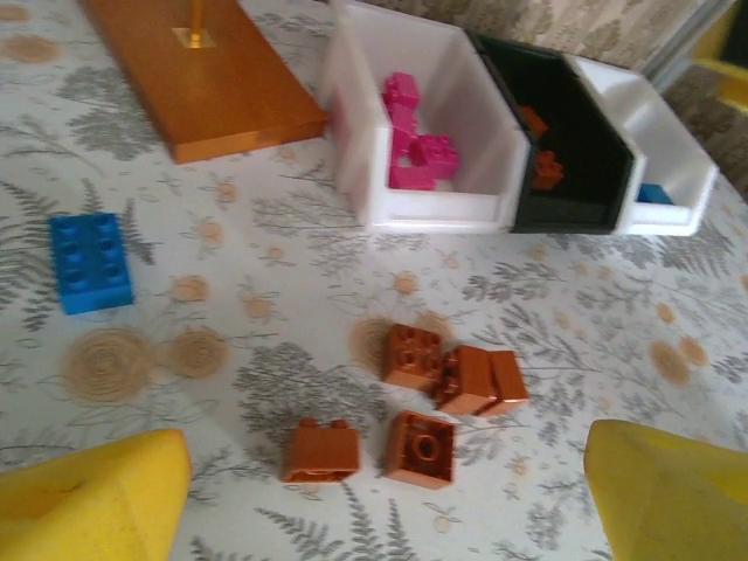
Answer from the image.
Estimate the distance from the camera to the white container seen at (378, 41).
Answer: 371 mm
How broad is the orange lego seen at (418, 458)?
Answer: 35 mm
I'd like the real length of the blue lego seen at (89, 256), please.
Answer: 51 mm
